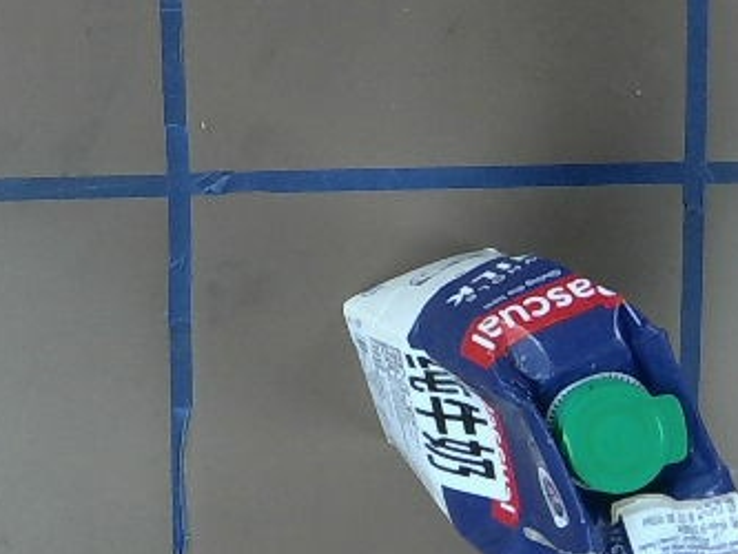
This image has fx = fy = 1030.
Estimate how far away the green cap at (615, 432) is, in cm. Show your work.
Physical size ≈ 3.5 cm
Edges: (566, 452), (681, 406)
Size in the image = √((681 − 566)² + (452 − 406)²) = 124 px
Distance = focal length × physical size / size in the image = 1030 × 3.5 / 124 = 29.1 cm
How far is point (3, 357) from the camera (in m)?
0.464
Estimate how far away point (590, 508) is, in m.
0.290
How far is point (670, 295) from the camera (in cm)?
48.1
